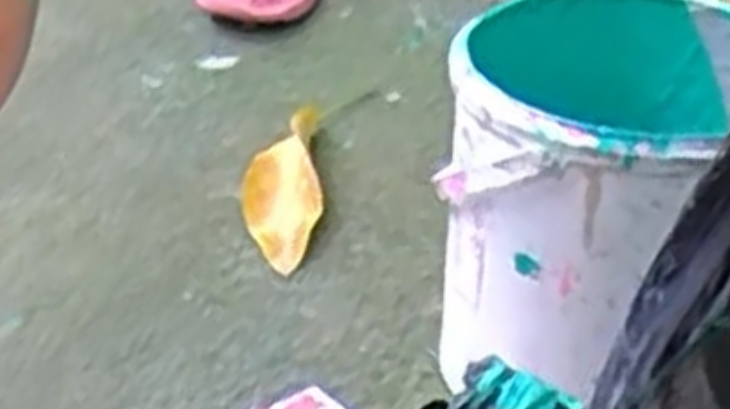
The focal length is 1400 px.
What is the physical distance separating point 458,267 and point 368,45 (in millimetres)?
449

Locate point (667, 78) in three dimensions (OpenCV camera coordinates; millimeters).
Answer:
(173, -73, 818)

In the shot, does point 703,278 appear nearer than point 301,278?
Yes

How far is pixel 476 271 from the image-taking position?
72.6 centimetres

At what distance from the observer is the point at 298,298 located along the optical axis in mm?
846

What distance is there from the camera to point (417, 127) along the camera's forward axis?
1029 mm

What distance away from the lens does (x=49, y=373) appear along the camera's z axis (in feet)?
2.566

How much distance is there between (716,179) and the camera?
42.0cm

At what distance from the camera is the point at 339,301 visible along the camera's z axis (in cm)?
84.3

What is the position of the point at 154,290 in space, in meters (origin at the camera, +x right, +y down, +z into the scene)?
(-0.127, 0.052, 0.842)

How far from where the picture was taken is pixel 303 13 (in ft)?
3.912

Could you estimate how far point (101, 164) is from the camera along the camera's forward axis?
955 millimetres

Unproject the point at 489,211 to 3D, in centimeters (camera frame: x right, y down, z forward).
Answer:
(6.1, 0.3, 69.6)

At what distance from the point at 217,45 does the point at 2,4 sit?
2.527ft

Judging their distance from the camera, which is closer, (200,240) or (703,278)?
(703,278)

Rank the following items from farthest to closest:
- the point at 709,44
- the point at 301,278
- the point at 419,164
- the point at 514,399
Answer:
the point at 419,164 → the point at 301,278 → the point at 709,44 → the point at 514,399

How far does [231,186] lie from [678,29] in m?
0.320

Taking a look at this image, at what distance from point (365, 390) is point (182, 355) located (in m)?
0.104

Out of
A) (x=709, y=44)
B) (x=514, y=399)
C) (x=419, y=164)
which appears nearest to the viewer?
(x=514, y=399)

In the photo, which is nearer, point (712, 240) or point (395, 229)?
point (712, 240)

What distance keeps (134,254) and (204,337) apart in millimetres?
93

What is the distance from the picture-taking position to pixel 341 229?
89.8cm

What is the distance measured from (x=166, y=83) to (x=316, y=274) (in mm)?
285
